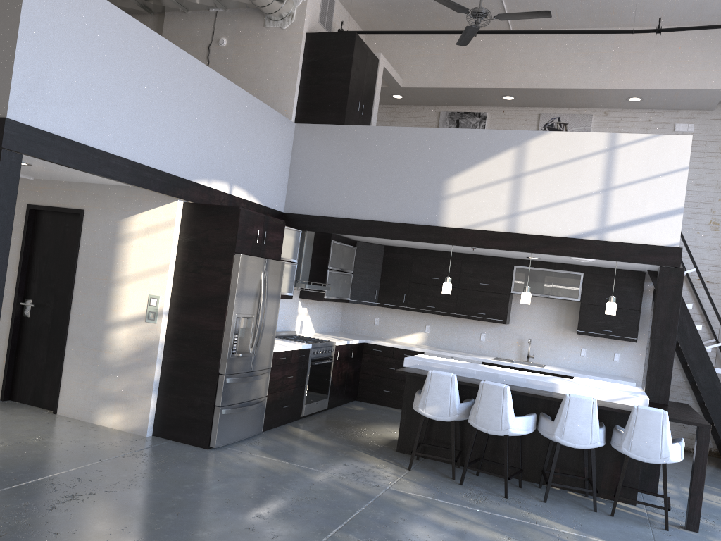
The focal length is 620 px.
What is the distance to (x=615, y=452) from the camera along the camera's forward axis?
5.63 metres

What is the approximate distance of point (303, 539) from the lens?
390 cm

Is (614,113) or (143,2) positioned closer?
(143,2)

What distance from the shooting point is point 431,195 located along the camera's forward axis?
6.97 m

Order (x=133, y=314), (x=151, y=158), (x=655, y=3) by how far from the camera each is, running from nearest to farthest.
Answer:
(x=151, y=158), (x=133, y=314), (x=655, y=3)

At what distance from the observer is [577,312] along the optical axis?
28.1 feet

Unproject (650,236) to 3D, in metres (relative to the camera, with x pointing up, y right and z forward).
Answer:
(0.43, 2.87, 6.16)

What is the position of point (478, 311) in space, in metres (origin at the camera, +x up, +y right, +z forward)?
(-0.44, 1.64, 8.69)

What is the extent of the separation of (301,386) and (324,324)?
215 centimetres

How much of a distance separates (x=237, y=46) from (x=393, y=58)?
245 cm

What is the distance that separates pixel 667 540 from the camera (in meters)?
4.75

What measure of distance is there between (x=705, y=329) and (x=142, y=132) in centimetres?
740

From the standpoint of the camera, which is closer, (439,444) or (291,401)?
(439,444)

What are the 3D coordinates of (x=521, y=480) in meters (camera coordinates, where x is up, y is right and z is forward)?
(-1.81, 1.45, 5.63)

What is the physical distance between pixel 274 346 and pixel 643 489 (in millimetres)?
3905

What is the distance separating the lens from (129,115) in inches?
198

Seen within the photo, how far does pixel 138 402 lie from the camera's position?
577 centimetres

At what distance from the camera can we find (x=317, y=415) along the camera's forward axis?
7.58 meters

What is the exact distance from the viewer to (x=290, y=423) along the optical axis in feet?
23.0

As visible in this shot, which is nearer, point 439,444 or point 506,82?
point 439,444

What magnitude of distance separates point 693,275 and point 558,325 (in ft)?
6.22

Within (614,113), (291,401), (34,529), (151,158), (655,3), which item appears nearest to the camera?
(34,529)

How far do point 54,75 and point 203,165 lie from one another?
5.99 feet
